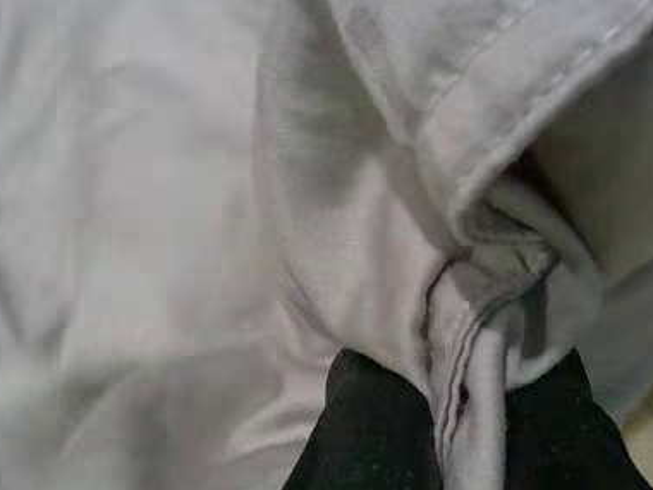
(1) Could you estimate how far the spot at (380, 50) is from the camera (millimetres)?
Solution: Close to 68 mm.
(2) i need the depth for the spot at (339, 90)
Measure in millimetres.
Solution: Looks like 79 mm.
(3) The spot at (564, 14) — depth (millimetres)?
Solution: The depth is 61 mm.
